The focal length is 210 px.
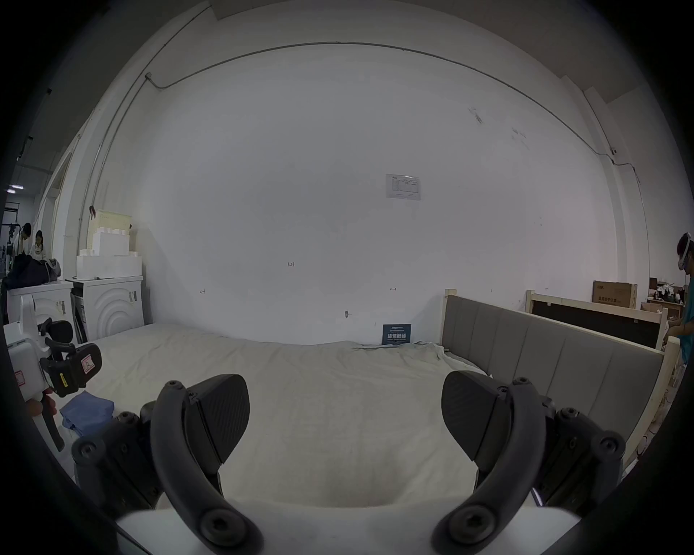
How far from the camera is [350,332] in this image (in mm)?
1196

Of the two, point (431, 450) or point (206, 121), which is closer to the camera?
point (431, 450)

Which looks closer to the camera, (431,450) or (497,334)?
(431,450)

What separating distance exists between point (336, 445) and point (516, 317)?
68.3 cm

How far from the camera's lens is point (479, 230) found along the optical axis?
1.189 meters

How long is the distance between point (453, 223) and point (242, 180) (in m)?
1.409

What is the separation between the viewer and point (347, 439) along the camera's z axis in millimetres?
422

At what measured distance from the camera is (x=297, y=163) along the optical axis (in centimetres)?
115.3

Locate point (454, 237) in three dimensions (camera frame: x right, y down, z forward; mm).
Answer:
(685, -260, 1189)

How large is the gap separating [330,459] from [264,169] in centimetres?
146.7

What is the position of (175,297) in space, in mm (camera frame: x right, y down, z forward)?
(-1267, 144, 1165)

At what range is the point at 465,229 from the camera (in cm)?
118.8

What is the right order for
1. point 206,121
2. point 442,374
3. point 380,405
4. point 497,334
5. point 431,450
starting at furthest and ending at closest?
1. point 206,121
2. point 442,374
3. point 497,334
4. point 380,405
5. point 431,450

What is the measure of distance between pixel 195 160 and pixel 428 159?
172.5 cm

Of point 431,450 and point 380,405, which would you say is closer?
point 431,450

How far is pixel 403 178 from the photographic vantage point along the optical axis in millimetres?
1167

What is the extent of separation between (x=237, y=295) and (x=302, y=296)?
16.81 inches

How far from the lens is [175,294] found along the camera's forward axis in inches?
45.86

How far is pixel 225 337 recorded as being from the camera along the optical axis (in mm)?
1079

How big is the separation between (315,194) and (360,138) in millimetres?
499

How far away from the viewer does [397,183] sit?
1169 millimetres

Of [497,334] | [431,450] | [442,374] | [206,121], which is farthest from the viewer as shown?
[206,121]

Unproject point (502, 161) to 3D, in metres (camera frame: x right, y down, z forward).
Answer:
(1.250, -0.937, 1.164)
